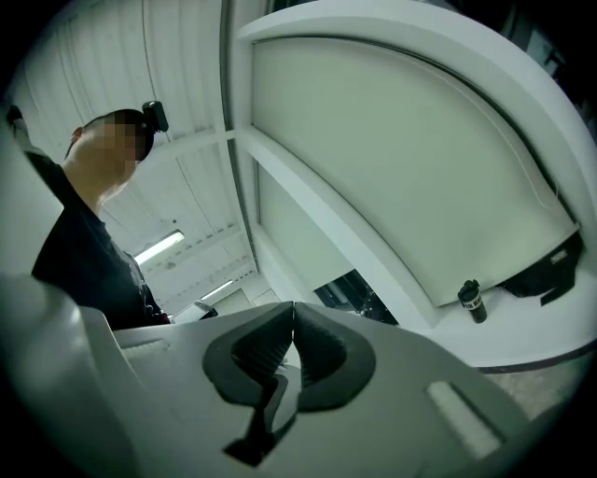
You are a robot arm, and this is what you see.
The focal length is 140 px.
pixel (x=228, y=148) distance from viewpoint: 125.0 centimeters
blind (x, y): (x=400, y=167)
